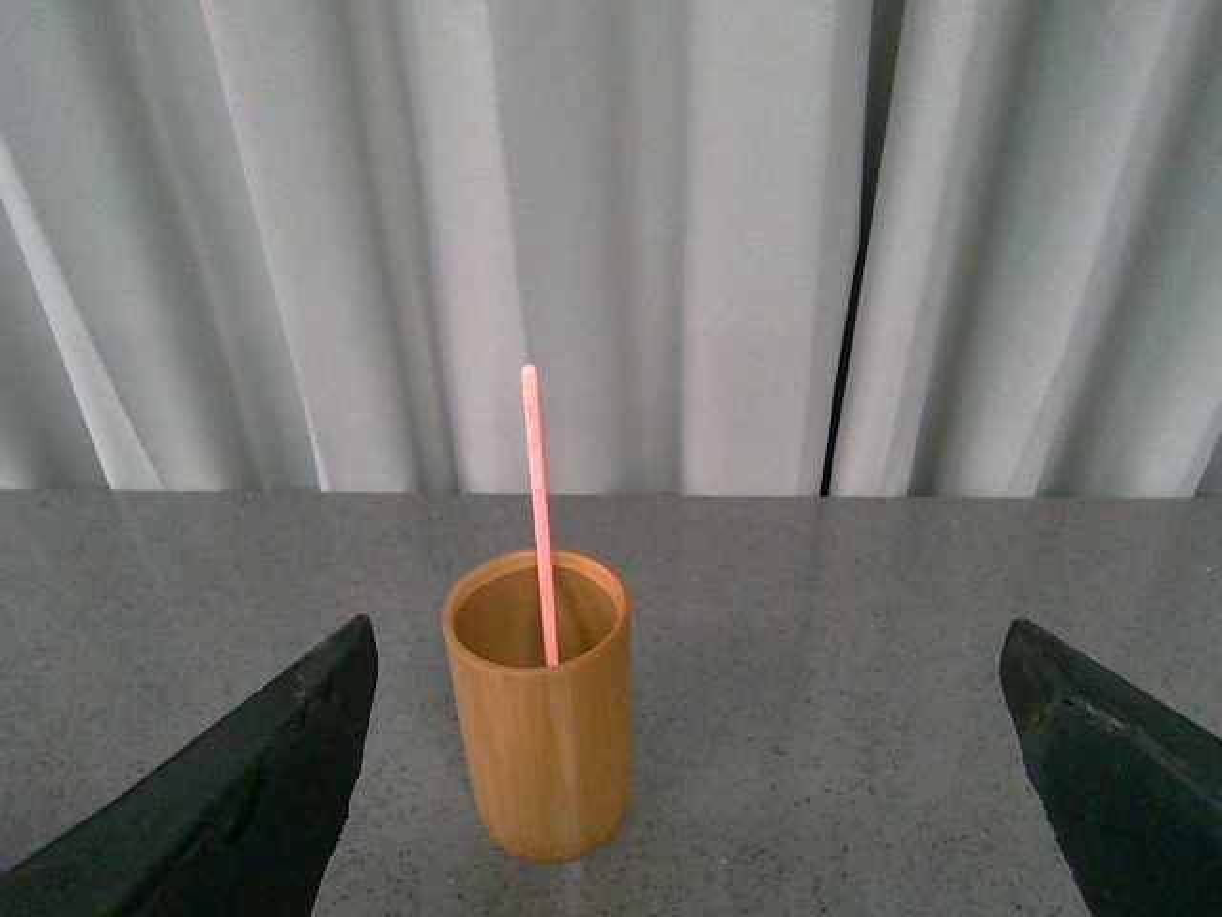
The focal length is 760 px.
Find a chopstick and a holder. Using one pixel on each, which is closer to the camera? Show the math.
Chopstick: at (539, 505), depth ≈ 34.8 cm
Holder: at (539, 717), depth ≈ 30.8 cm
Depths: 30.8 < 34.8
Answer: holder
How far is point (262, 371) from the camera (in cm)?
66.6
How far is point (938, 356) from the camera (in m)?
0.608
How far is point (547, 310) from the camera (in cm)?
56.6
